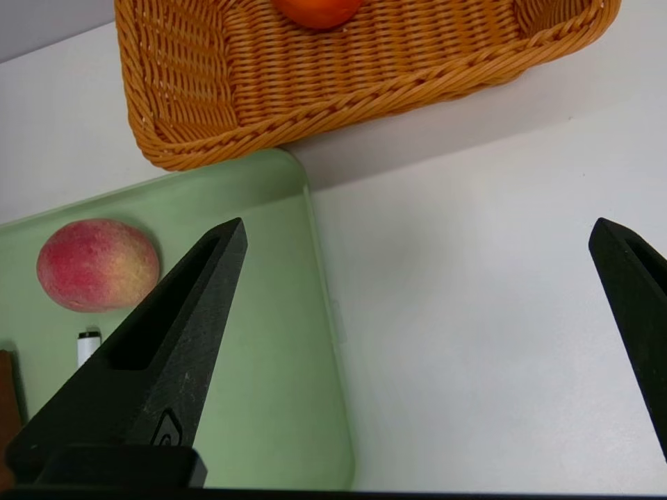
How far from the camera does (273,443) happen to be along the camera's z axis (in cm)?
33.3

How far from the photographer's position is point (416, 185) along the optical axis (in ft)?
1.078

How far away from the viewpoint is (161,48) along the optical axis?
32.2cm

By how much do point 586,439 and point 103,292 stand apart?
33.6 cm

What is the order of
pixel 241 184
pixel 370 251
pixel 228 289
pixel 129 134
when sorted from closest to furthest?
pixel 228 289, pixel 370 251, pixel 241 184, pixel 129 134

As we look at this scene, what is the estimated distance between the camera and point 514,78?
0.314 metres

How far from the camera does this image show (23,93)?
44.9 centimetres

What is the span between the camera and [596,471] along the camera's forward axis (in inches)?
10.56

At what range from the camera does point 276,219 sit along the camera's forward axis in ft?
1.167

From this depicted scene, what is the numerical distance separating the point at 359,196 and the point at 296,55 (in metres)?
0.121

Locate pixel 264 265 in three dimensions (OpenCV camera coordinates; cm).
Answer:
(-5.2, 1.2, 35.4)

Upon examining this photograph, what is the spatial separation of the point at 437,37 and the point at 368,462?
0.308 meters

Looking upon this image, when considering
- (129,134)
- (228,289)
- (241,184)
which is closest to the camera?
(228,289)

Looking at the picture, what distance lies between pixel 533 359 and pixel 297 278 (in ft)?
0.581

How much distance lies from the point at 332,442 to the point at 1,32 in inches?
17.60

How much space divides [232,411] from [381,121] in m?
0.247

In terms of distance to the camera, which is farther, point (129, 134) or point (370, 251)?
point (129, 134)

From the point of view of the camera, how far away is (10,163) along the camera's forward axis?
1.456 ft

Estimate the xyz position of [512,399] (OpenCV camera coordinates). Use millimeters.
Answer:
(119, 100, 289)

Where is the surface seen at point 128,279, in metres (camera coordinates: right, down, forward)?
(-0.144, 0.021, 0.333)

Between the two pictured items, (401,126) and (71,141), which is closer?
(401,126)

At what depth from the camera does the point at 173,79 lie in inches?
12.78

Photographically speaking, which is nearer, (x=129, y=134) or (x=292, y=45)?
(x=292, y=45)
